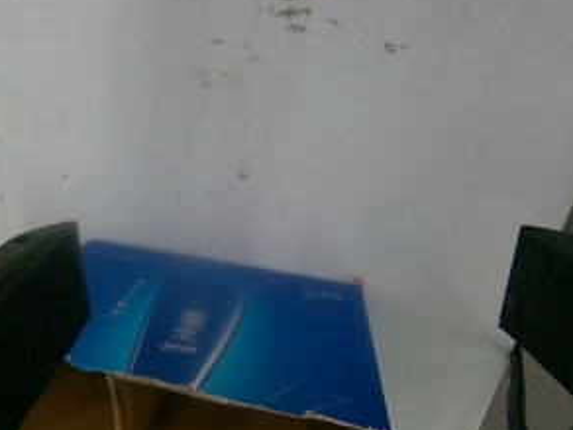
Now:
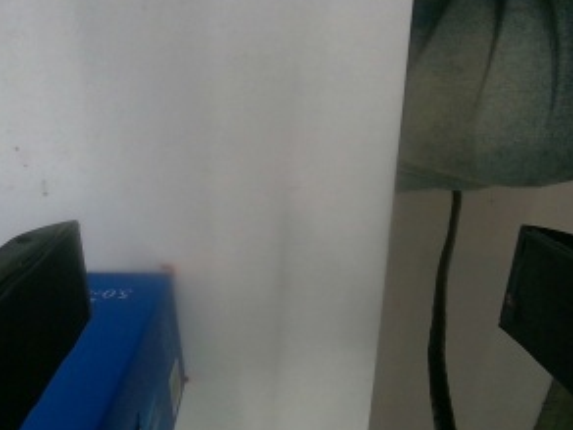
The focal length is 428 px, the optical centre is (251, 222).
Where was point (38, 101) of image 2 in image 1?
[302, 141]
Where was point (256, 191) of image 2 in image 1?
[447, 234]
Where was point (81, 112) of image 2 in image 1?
[332, 155]
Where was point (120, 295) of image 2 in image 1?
[335, 297]
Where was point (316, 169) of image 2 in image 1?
[498, 226]
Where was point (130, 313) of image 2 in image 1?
[349, 312]
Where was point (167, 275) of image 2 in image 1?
[358, 287]
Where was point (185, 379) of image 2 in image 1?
hidden
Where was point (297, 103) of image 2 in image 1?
[498, 176]
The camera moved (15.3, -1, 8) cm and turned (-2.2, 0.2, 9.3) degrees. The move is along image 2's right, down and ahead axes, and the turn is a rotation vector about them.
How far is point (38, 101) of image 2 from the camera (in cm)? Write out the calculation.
Same point in image 1: (302, 141)
Lens distortion: small
Without the rotation = (302, 141) rotated by (2.2, -0.2, -9.3) degrees = (286, 117)
Parallax in x = 286 − 38 = 248 px
Pixels from centre = 286 − 251 = 35 px
Depth = (focal length × move right − pixels from centre × move ahead) ÷ parallax = (428 × 15.3 − 35 × 8) ÷ 248 = (6548.4 − 280) ÷ 248 = 6268.4 ÷ 248 = 25.3 cm
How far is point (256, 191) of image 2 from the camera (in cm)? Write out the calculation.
Same point in image 1: (447, 234)
Lens distortion: small
Without the rotation = (447, 234) rotated by (2.2, -0.2, -9.3) degrees = (443, 186)
Parallax in x = 443 − 256 = 187 px
Pixels from centre = 443 − 251 = 192 px
Depth = (focal length × move right − pixels from centre × move ahead) ÷ parallax = (428 × 15.3 − 192 × 8) ÷ 187 = (6548.4 − 1536) ÷ 187 = 5012.4 ÷ 187 = 26.8 cm
